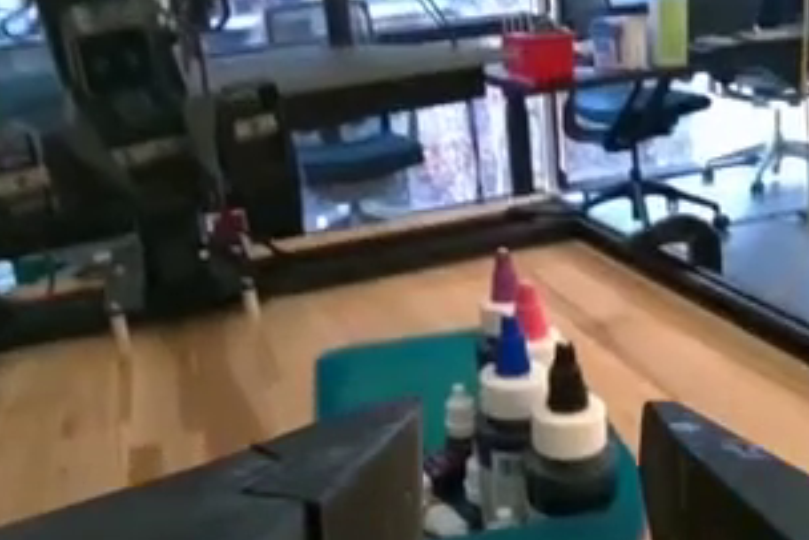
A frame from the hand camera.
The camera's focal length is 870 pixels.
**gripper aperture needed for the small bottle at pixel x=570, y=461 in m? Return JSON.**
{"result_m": 0.025}

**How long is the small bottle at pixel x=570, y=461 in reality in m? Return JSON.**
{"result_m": 0.061}

